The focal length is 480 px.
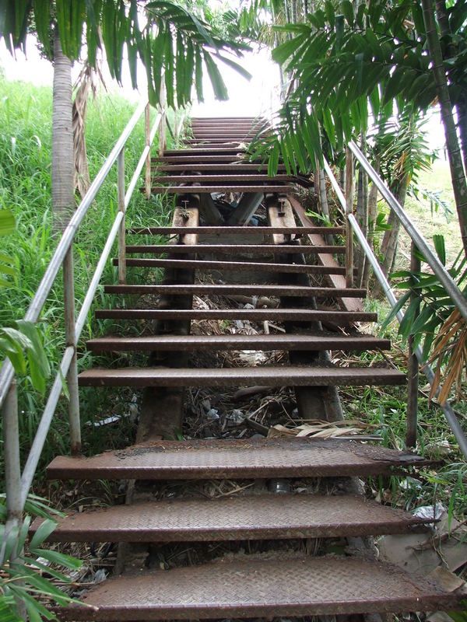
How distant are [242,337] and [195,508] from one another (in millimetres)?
1044

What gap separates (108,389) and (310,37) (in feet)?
6.14

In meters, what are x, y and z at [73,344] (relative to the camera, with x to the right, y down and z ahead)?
(-0.67, 0.14, 2.01)

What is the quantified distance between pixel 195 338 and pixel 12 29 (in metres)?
1.71

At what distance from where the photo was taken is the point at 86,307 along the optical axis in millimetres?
2250

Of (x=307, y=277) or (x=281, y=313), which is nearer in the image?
(x=281, y=313)

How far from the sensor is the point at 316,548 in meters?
1.78

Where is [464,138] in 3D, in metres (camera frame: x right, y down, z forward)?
(0.71, -0.53, 1.48)

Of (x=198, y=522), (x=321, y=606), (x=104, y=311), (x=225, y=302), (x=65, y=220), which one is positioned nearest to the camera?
(x=321, y=606)

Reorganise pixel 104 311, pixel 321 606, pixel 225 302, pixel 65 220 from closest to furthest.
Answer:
pixel 321 606 → pixel 104 311 → pixel 65 220 → pixel 225 302

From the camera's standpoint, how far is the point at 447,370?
1.66 meters

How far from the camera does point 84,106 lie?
3703 millimetres

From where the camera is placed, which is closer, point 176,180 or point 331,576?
point 331,576

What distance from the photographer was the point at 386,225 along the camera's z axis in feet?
13.0

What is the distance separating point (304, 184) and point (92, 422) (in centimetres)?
323

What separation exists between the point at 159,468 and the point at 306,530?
1.98ft

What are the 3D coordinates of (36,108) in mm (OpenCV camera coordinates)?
(-2232, -2302, 5445)

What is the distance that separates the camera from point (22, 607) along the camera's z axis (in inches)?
46.7

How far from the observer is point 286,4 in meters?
5.46

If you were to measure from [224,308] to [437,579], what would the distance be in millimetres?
2706

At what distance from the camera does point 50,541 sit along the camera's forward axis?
1.78 m

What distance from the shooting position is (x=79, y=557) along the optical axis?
1863 millimetres

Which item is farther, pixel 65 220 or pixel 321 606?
pixel 65 220
